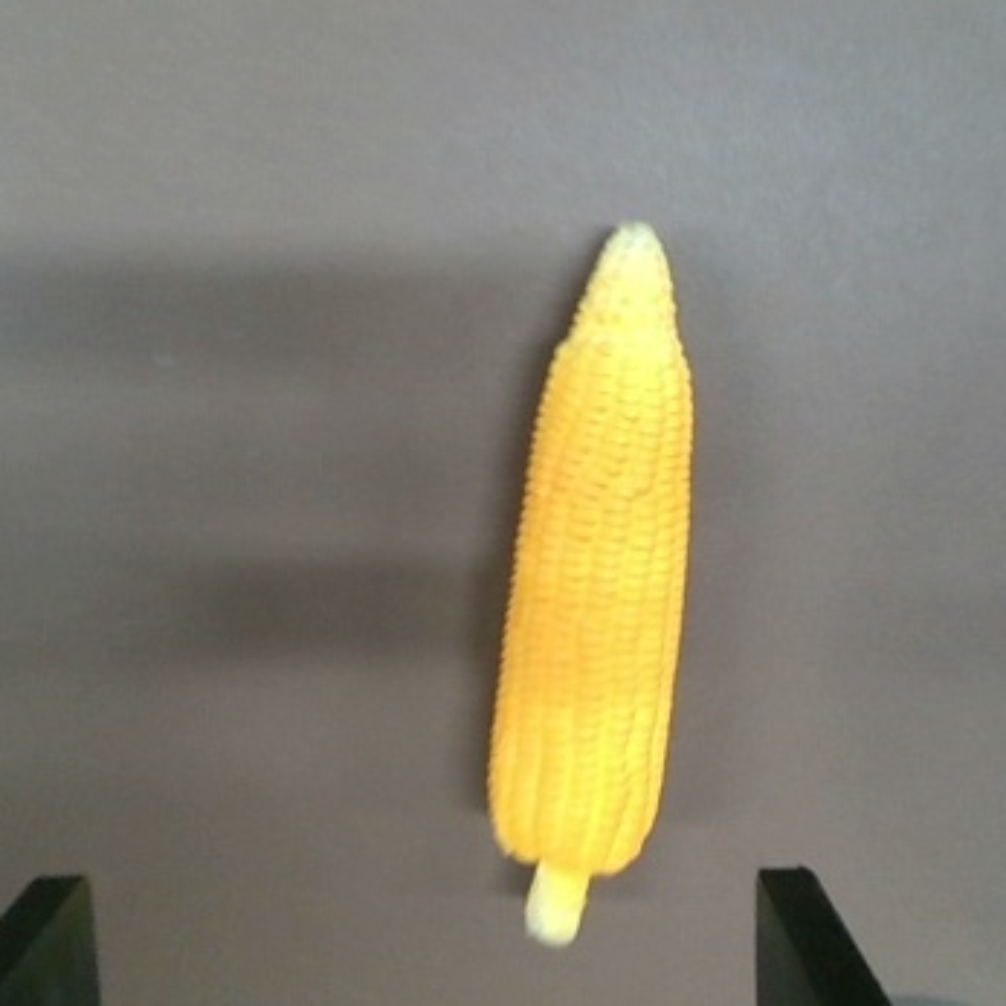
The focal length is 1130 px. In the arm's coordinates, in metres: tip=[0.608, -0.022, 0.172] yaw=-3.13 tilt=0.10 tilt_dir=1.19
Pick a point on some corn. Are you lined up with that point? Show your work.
Corn: at (601, 546)
Going straight down, the gripper lands at: (481, 567)
Error right in the picture: about 0.032 m
Error up in the picture: about 0.019 m
Picture right, in the arm's axes = (cos(yaw), sin(yaw)) = (cos(-3.13), sin(-3.13)) = (-1.000, -0.012)
Picture up, in the arm's axes = (-sin(yaw), cos(yaw)) = (0.012, -1.000)
Move = error right * picture right + error up * picture up = 0.032 * (-1.000, -0.012) + 0.019 * (0.012, -1.000) = (-0.032, -0.019) m
New position = tip + move = (0.608, -0.022) + (-0.032, -0.019) = (0.576, -0.041) m
Length of the move = sqrt((-0.032)^2 + (-0.019)^2) = 0.037 m
Lined up (within 0.02 m)? 0.037 >= 0.02, so no
